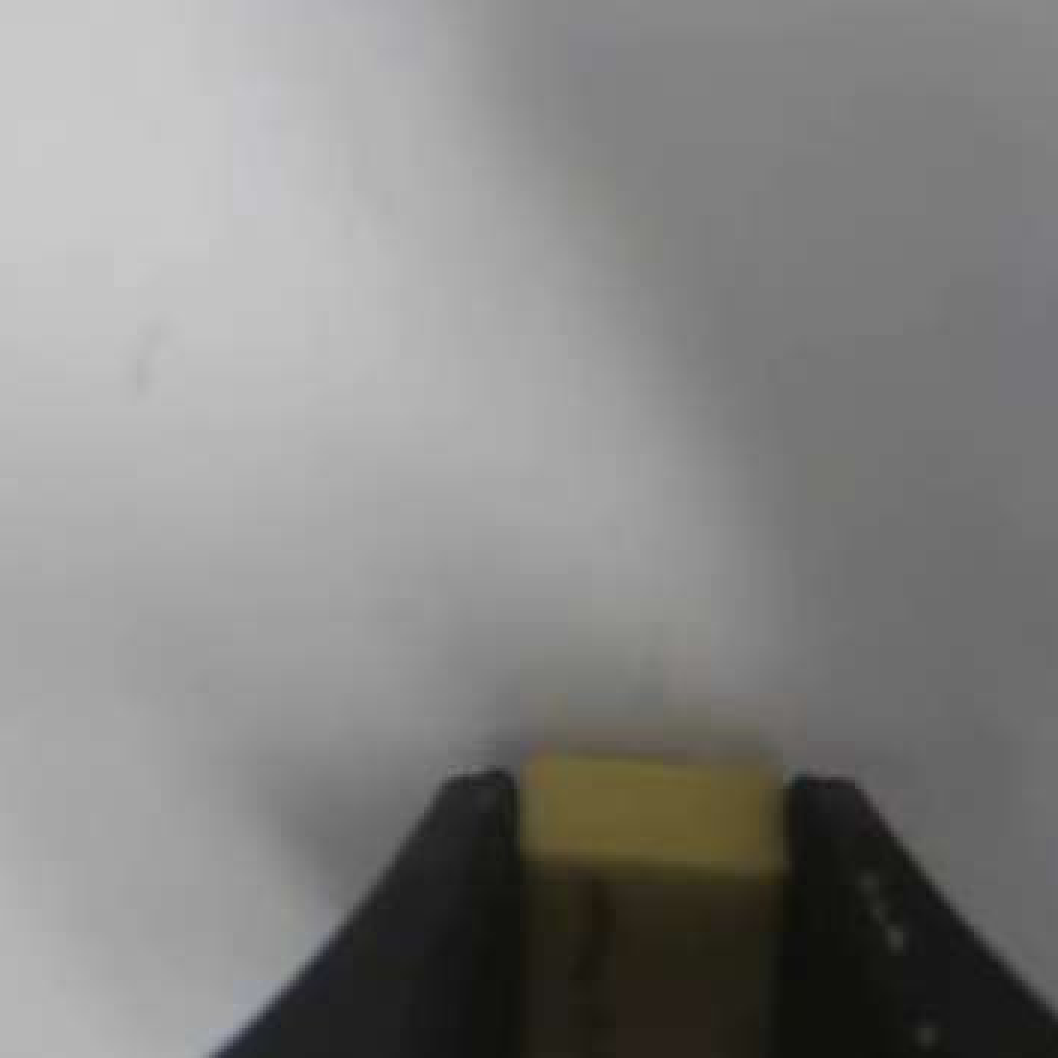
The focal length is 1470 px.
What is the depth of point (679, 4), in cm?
10.1
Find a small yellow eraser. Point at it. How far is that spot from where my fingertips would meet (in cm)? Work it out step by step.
Where the fingertips would meet: at (643, 880), depth ≈ 12.0 cm
Small yellow eraser: at (653, 862), depth ≈ 10.7 cm
Ahead = object depth - fingertip depth = 10.7 - 12.0 = -1.3 cm
Right of the fingertips ≈ 0.0 cm
Down from the fingertips ≈ -0.5 cm
Total distance = √(ahead² + right² + down²) = √((-1.3)² + 0.0² + (-0.5)²) = 1.4 cm
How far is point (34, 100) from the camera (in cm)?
10.4
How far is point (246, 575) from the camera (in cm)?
11.8
